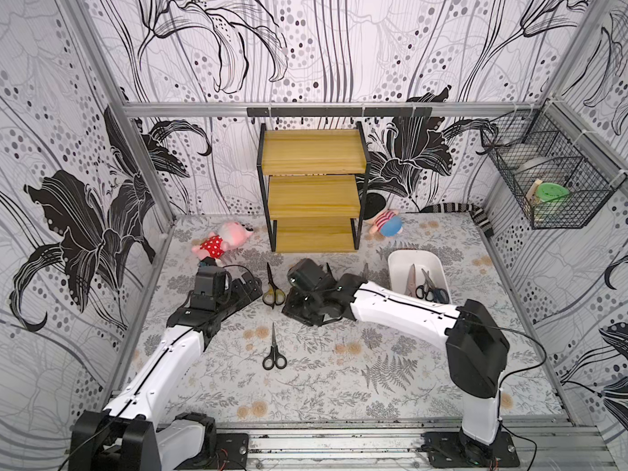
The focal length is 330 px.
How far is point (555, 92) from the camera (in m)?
0.897
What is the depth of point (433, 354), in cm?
89.9
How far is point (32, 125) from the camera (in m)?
0.652
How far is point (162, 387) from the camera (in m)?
0.473
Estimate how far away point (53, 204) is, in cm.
70.9
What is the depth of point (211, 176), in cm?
113.8
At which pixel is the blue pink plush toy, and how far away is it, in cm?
(388, 224), 113.8 cm
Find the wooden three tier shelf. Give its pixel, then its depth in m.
(313, 179), 1.134 m
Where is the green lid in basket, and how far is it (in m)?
(546, 192), 0.810 m
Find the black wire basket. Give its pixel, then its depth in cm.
(552, 169), 80.2 cm
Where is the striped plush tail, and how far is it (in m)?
(477, 212), 1.234 m
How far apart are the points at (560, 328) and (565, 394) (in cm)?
17.0
